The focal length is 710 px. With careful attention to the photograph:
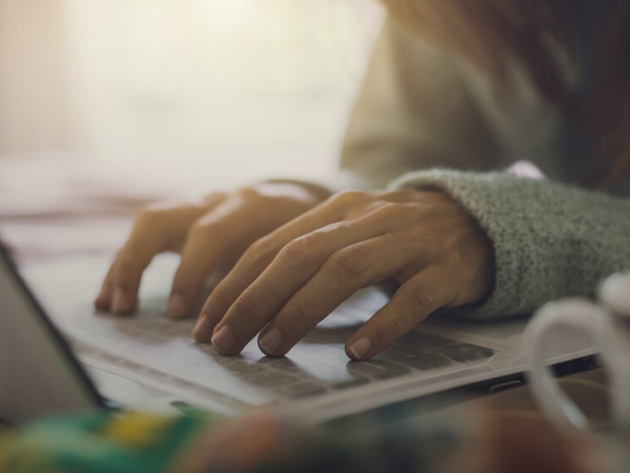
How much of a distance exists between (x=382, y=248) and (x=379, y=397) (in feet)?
0.43

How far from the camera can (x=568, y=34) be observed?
2.29 ft

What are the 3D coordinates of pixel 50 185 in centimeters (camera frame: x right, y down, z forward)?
(-48, -9, 130)

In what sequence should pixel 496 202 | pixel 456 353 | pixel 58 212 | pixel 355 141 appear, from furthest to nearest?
pixel 58 212
pixel 355 141
pixel 496 202
pixel 456 353

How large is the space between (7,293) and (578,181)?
0.63 meters

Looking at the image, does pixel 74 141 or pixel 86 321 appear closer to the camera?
pixel 86 321

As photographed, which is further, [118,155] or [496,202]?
[118,155]

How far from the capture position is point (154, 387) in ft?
1.08

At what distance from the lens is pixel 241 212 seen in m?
0.53

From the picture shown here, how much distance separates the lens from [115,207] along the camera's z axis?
3.70 ft

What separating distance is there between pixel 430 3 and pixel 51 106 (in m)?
2.61

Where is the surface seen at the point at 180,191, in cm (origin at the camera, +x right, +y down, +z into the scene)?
(-23, -8, 123)

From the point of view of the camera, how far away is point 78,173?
1432mm

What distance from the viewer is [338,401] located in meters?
0.29

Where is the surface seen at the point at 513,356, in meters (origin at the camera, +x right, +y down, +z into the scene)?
(0.10, 0.06, 0.36)

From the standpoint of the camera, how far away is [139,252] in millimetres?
534

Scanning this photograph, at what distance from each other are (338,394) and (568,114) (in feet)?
1.76

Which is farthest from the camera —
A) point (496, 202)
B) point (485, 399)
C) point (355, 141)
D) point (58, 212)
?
point (58, 212)

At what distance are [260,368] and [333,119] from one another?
2495 mm

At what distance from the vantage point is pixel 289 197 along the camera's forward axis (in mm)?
560

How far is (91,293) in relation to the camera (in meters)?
0.59

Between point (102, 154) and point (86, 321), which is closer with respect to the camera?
point (86, 321)

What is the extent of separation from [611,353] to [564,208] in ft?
1.03
